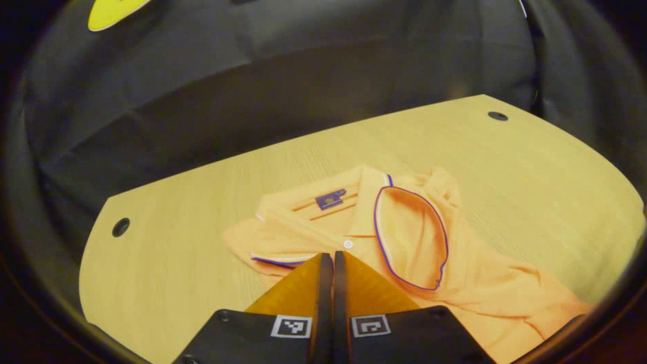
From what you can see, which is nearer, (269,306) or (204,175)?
(269,306)

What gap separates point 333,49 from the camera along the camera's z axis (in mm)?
364

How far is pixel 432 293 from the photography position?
13.4cm

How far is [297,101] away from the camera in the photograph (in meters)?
0.42

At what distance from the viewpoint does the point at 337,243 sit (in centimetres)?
19.8

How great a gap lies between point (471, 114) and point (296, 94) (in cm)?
41.1

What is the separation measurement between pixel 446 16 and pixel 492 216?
0.56 metres

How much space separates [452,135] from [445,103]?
0.642 feet

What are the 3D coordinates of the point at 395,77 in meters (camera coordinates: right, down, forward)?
(0.168, -0.272, 0.435)

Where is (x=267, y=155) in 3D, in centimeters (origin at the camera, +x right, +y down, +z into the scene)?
(-10.4, -5.3, 39.3)

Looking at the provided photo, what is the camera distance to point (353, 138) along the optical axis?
39.4cm

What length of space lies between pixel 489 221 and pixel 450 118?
308 millimetres

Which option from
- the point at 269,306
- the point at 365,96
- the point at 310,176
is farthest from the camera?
the point at 365,96

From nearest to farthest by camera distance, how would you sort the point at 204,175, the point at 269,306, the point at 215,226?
the point at 269,306, the point at 215,226, the point at 204,175

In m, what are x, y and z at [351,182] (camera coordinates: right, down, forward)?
(0.035, 0.000, 0.270)

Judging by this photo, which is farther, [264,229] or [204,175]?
[204,175]

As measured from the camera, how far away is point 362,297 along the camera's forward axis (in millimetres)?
87

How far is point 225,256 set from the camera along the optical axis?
8.86 inches

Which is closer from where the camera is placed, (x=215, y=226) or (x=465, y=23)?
(x=215, y=226)

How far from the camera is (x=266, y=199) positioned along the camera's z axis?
0.28 m

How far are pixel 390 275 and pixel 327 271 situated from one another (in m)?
0.07

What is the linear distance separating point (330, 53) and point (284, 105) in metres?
0.16

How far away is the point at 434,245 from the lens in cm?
16.8
